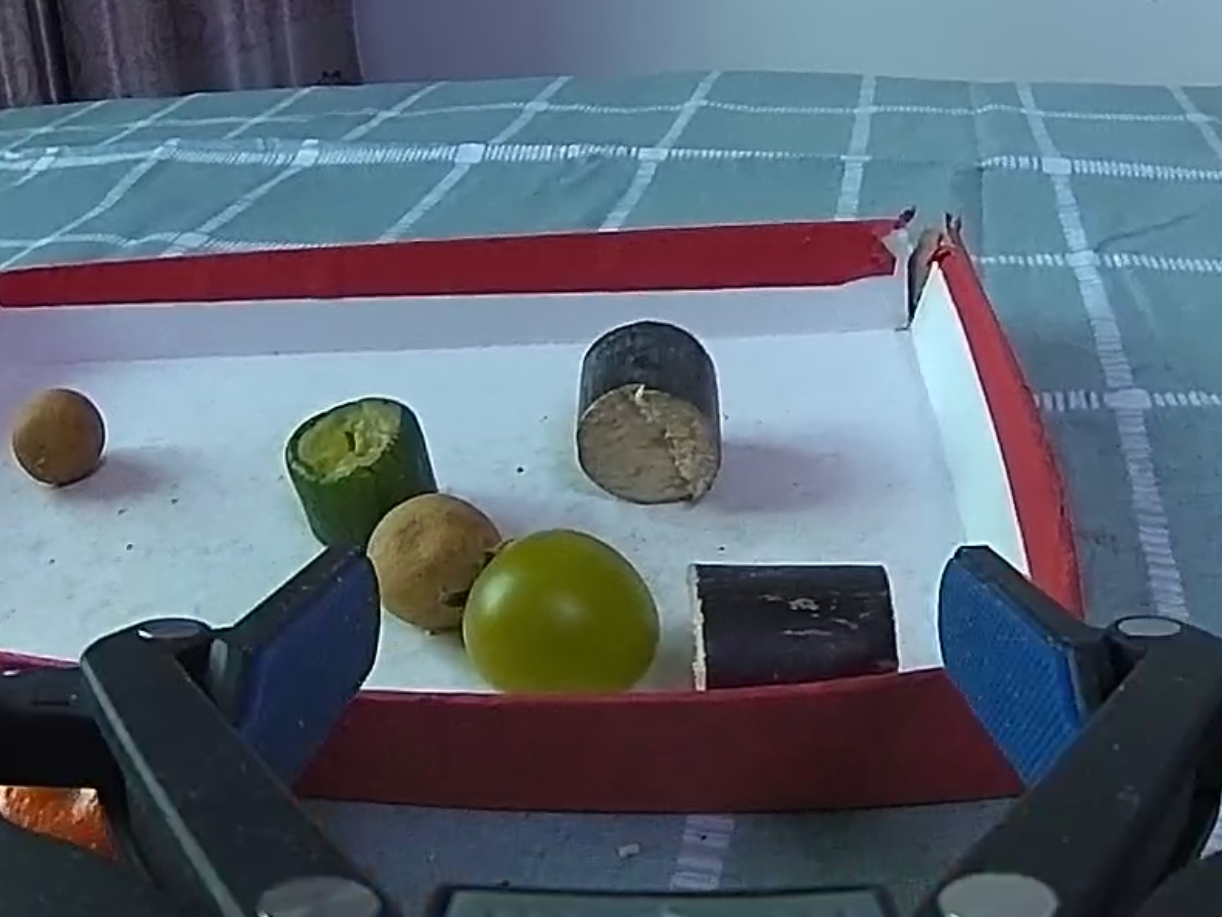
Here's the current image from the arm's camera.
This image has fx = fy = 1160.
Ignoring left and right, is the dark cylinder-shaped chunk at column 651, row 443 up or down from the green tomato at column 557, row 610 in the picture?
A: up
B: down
A

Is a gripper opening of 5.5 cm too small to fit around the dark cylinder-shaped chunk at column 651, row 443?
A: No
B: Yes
A

